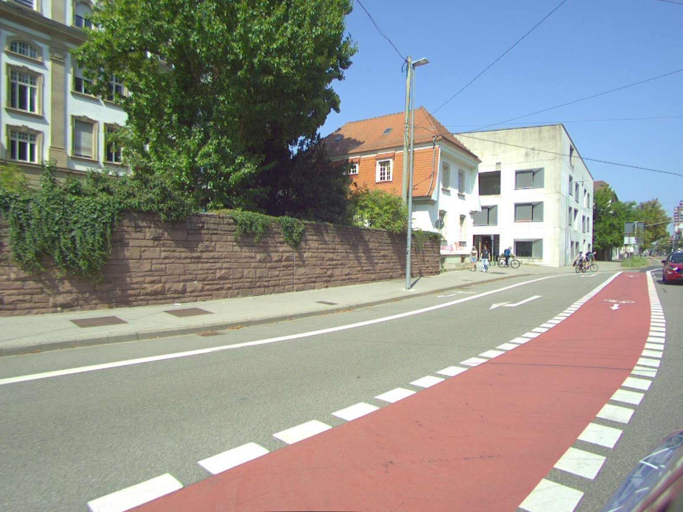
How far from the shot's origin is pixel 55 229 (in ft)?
28.6

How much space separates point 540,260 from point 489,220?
641 centimetres

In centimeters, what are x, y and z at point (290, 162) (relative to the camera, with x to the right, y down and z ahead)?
(-212, -373, 1748)

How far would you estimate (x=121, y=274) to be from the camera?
9.93m

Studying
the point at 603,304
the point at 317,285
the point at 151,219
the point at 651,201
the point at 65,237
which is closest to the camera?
the point at 65,237

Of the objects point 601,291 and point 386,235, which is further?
point 386,235

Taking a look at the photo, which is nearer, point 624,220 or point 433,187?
point 433,187

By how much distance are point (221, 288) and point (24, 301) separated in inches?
188

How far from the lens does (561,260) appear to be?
4290cm

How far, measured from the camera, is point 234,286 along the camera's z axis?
12.4 meters

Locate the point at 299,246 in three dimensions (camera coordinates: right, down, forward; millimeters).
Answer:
(-1476, -315, 14609)

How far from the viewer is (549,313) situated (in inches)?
431

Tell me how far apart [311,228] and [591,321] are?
8886 mm

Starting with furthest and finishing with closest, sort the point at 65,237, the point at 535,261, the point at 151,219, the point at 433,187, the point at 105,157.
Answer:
the point at 535,261 → the point at 105,157 → the point at 433,187 → the point at 151,219 → the point at 65,237

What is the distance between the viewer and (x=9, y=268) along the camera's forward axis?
8.38m

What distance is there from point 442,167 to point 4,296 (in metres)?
24.3

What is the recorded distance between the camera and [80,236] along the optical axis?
8.93m

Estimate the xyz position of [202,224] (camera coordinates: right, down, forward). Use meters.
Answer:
(-3.84, -0.84, 11.46)

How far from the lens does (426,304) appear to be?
12638 millimetres

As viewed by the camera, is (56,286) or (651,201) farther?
(651,201)

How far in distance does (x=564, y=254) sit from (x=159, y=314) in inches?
1729

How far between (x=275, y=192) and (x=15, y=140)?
65.0ft

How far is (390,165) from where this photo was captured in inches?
1093
